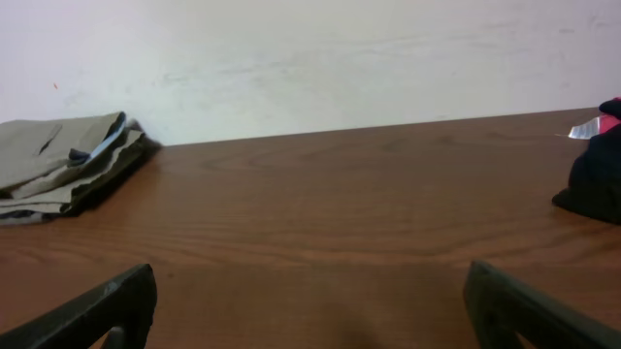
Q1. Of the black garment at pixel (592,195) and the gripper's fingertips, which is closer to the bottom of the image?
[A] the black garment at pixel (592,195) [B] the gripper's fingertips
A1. [B] the gripper's fingertips

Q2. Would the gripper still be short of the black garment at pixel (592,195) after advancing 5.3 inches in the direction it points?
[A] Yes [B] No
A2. [A] Yes

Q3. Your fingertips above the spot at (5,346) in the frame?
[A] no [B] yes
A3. [B] yes

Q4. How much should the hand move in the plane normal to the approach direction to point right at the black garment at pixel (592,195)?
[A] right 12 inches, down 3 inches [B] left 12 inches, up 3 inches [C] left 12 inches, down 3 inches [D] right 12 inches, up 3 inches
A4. [A] right 12 inches, down 3 inches

